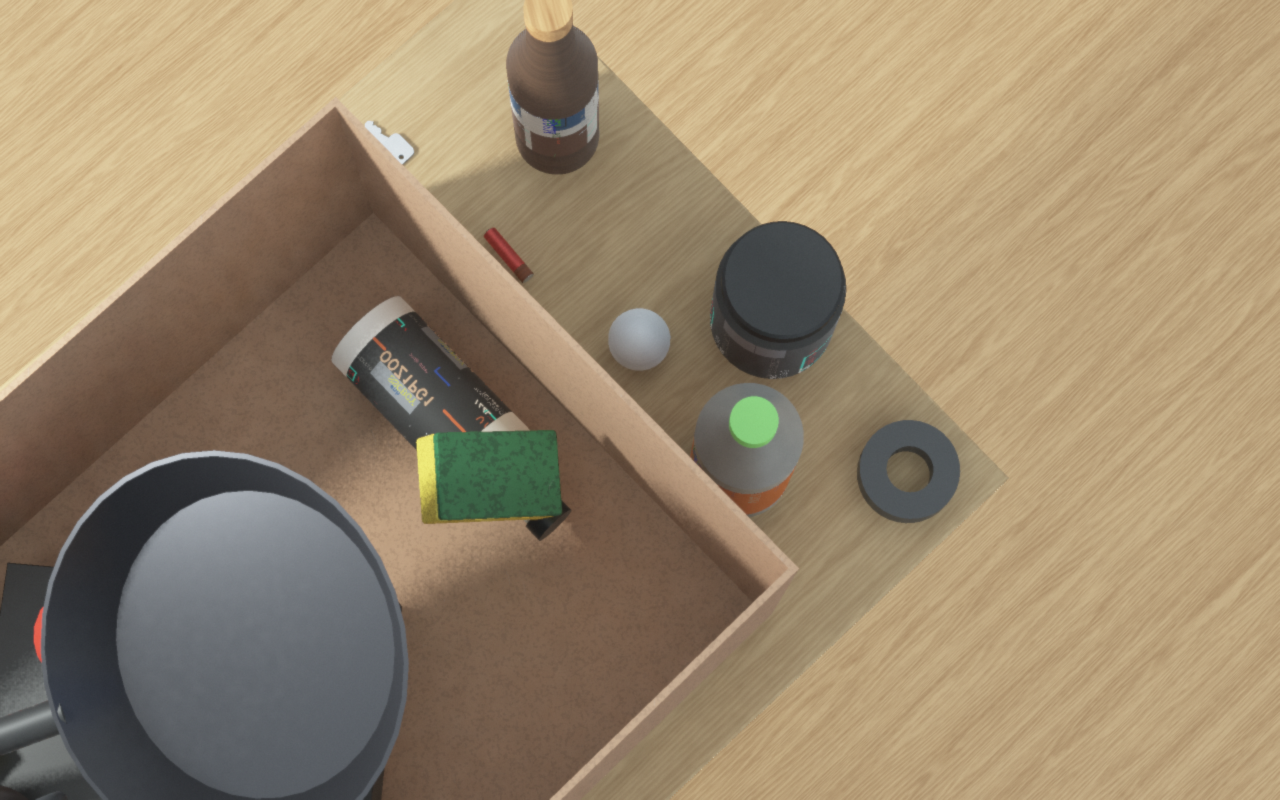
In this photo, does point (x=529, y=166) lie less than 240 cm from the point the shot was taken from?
yes

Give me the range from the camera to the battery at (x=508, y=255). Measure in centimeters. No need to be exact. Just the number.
153

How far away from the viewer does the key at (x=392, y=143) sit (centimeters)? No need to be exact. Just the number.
155

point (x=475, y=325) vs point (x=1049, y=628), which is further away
point (x=1049, y=628)

